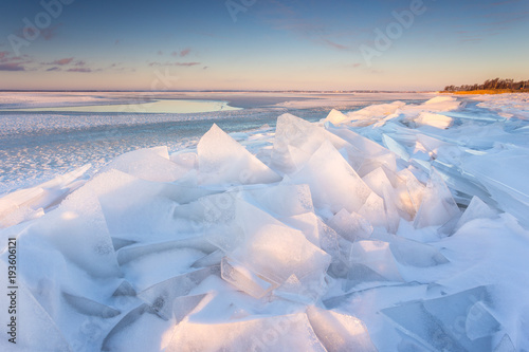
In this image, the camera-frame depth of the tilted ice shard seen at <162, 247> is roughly 141 cm.
